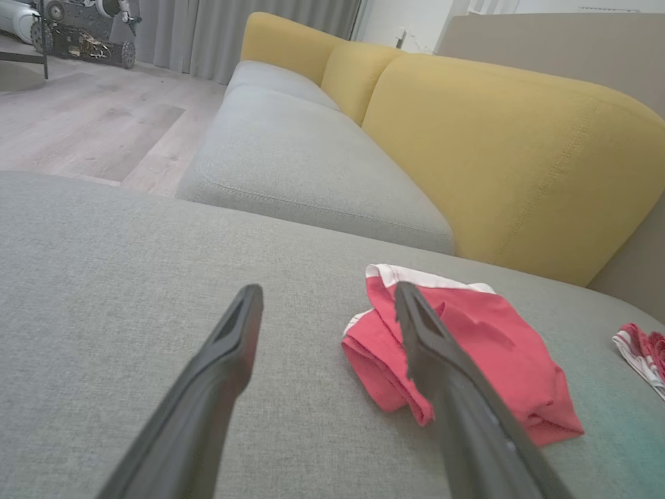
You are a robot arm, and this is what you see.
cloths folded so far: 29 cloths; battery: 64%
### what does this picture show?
a gripper's view of a grey and yellow sofa with crumpled red and white fabric lying on the seat.

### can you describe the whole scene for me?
a dark two-fingered gripper is reaching over a grey sofa seat, with a crumpled red and white cloth near its right finger and another bit of red and white fabric at the right edge. the sofa has yellow backrests and stretches away towards grey curtains. there's a pale wood floor on the left, with some wheeled machinery in the far corner.

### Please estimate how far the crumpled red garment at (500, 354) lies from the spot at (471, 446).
Approx. 8.1 inches

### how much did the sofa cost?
can't tell from a photo

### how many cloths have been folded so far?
29 cloths have been folded so far.

